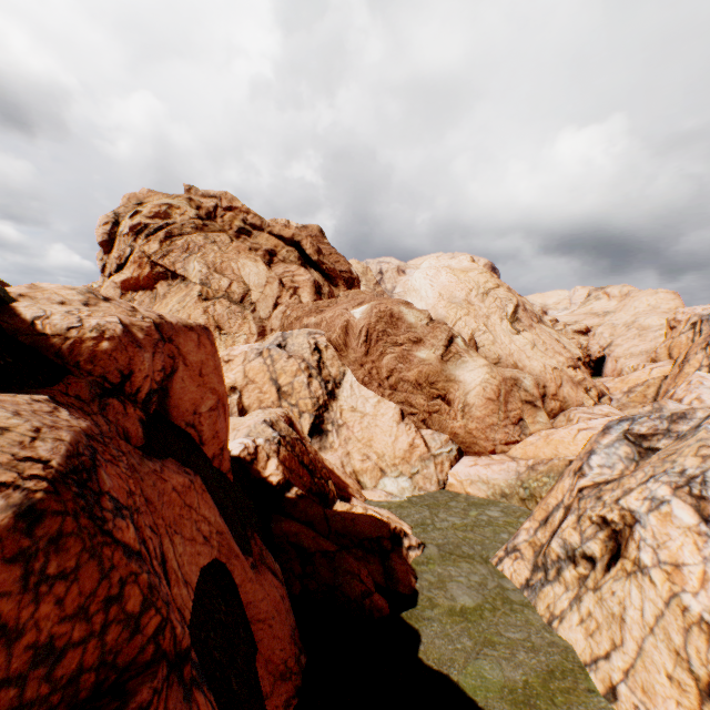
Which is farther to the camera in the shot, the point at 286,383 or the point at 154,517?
the point at 286,383

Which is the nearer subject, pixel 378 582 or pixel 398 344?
pixel 378 582

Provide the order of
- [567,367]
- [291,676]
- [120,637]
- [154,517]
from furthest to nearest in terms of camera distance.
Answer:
[567,367], [291,676], [154,517], [120,637]

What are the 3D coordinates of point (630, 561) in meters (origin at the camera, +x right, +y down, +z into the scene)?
(7.35, 5.52, 9.47)

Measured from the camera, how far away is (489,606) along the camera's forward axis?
12125mm

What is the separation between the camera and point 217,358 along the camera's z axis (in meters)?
10.7

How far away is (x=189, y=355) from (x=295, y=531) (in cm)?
837

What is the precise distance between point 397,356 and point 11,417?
26086 mm

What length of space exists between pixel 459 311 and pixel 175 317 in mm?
30349

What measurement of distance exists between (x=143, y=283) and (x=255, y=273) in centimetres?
1116

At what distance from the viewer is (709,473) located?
9117 millimetres

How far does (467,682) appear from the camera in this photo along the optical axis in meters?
9.05

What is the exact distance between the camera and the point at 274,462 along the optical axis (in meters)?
16.2

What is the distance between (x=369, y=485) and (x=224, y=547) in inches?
693

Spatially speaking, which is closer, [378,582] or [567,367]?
[378,582]

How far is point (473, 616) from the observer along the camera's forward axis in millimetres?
11578

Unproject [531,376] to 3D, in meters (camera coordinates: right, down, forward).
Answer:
(14.58, 1.78, 29.25)

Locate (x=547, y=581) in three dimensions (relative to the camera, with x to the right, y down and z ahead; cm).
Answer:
(663, 781, 1223)

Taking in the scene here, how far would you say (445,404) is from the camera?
27.3m

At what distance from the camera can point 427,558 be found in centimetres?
1503

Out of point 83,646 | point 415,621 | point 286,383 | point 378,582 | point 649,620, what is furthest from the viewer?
point 286,383

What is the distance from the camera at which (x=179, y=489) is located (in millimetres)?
6168

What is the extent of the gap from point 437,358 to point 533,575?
17.1 m
